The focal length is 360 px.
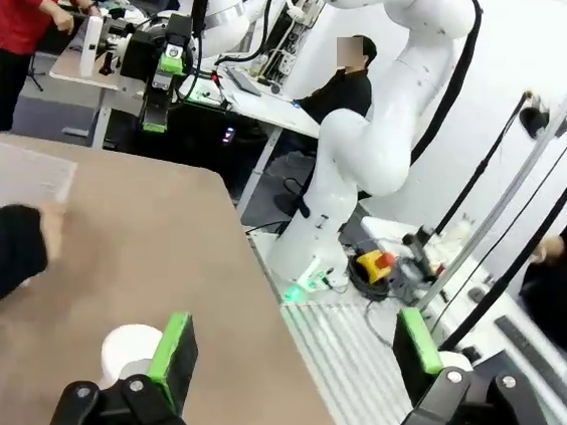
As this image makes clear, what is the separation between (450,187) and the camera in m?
2.56

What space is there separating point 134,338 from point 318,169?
60.8 centimetres

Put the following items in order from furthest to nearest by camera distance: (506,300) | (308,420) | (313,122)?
(313,122) > (506,300) > (308,420)

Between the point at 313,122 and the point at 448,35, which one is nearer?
the point at 448,35

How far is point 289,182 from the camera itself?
3.18 metres

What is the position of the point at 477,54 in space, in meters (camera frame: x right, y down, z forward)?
(1.525, -1.264, 2.419)

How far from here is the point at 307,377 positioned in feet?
1.50

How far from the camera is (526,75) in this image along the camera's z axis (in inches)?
81.44

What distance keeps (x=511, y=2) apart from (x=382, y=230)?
2452 millimetres

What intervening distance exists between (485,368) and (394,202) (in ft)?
7.67

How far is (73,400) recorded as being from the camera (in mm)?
83

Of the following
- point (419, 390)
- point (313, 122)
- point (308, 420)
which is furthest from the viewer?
point (313, 122)

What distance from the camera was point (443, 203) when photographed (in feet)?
8.53

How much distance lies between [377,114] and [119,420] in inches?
25.81

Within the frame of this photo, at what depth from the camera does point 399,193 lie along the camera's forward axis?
116.38 inches

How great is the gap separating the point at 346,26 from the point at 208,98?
9.373 ft

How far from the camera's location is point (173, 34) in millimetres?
327

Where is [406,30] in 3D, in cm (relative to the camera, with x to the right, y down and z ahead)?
(116.2, -174.5, 304.3)

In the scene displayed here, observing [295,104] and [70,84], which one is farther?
[70,84]

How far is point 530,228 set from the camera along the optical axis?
2.00m

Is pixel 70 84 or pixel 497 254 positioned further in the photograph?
pixel 70 84

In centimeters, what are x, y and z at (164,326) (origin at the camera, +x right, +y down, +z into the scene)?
(-15.2, 14.4, 43.1)

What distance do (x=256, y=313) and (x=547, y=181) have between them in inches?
89.73
